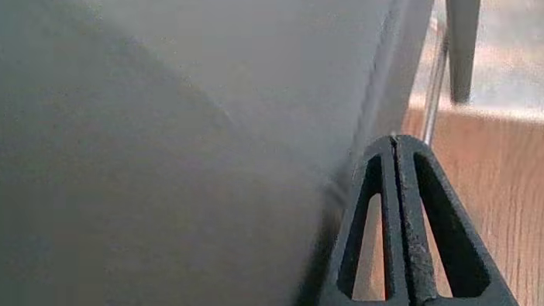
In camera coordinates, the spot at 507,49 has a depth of 29.2 inches.
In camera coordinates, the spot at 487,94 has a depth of 28.4 inches.
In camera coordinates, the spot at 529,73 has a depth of 28.0 inches.
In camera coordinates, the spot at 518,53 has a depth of 28.9 inches.
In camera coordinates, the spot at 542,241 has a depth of 24.2 inches.
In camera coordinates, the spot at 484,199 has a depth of 26.0 inches.
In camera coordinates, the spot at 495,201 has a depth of 25.8 inches.
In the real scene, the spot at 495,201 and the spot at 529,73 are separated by 8.5 inches, point to point.
